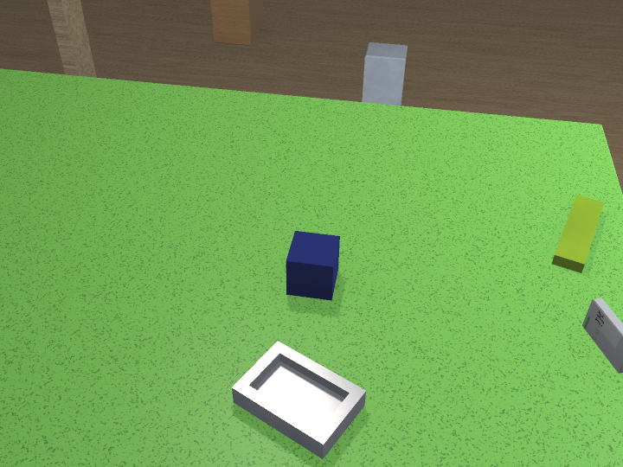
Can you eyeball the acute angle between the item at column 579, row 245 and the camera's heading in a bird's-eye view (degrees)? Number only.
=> 27
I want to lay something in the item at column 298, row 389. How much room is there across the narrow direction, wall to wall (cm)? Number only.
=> 3.6
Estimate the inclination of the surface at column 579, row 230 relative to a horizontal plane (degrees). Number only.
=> 0
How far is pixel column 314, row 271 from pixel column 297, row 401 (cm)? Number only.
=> 11.4
